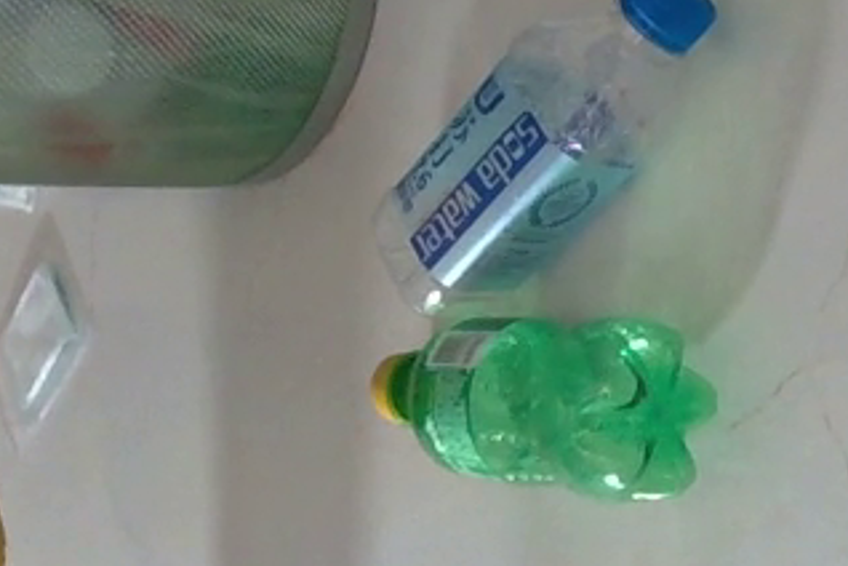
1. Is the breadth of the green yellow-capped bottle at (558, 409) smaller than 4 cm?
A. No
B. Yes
A
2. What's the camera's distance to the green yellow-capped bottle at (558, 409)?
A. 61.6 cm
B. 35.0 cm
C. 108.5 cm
B
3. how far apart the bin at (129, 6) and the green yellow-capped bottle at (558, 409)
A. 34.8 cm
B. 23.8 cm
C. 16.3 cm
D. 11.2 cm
B
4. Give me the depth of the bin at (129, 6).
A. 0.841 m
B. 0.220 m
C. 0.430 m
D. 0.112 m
C
